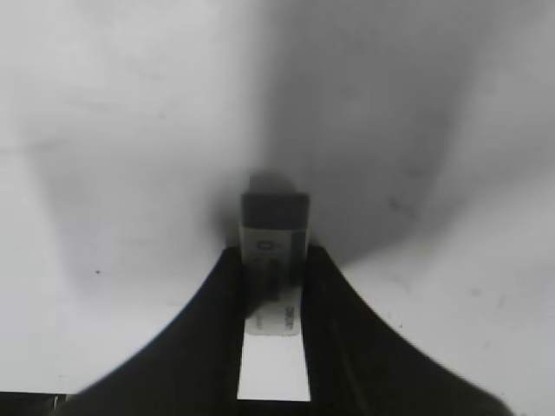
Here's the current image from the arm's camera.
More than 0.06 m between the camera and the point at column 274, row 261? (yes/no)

Yes.

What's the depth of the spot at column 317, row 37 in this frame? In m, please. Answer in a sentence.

The image puts the spot at column 317, row 37 at a depth of 0.083 m.

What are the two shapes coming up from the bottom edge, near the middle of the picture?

Dark gripper fingers

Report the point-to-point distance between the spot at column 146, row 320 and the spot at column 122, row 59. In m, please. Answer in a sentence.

The vector from the spot at column 146, row 320 to the spot at column 122, row 59 has a length of 0.094 m.

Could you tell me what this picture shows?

A blurry, mostly grey view of a gripper with a small two-tone object between its dark fingers, above a pale, shadowed surface.

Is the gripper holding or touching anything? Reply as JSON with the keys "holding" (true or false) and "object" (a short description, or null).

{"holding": true, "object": "small light block with a dark end and faint markings"}

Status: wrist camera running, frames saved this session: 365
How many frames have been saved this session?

365 frames

